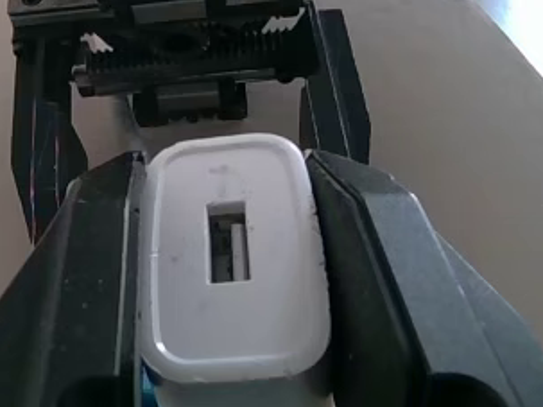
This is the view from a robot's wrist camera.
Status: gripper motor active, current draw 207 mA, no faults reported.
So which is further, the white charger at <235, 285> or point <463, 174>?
point <463, 174>
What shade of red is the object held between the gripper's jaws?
It is white, not red.
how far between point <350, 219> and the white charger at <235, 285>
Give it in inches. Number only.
0.6
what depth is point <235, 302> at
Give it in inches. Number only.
3.1
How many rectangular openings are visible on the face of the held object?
There is one rectangular opening visible on its face.
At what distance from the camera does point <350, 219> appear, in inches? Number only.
3.2
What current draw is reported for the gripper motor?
The reported current draw is 207 mA.
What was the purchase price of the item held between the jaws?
The photo cannot show its price.
